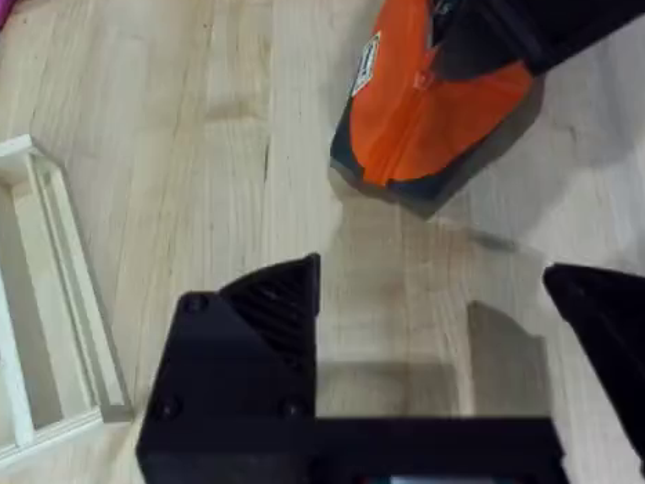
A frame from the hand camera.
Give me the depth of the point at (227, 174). 345 millimeters
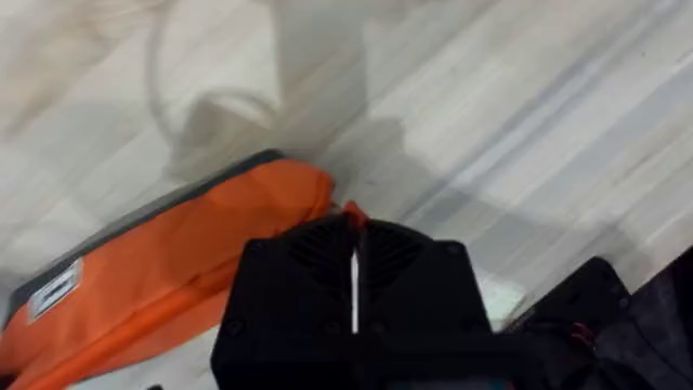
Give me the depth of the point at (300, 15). 268 millimeters
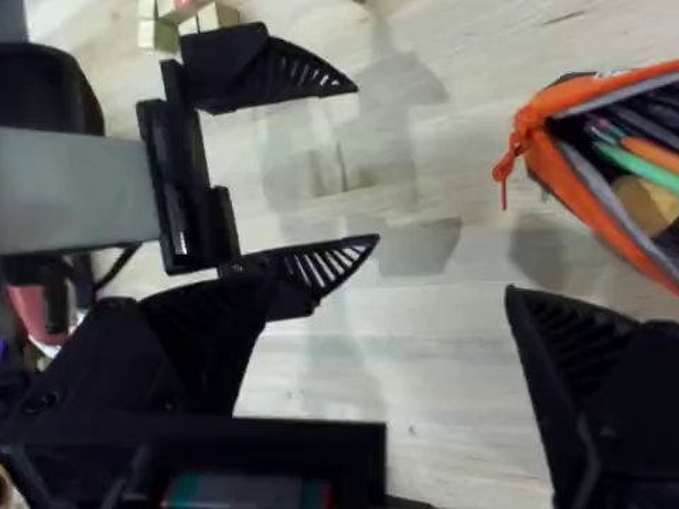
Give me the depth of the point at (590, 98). 257 millimeters
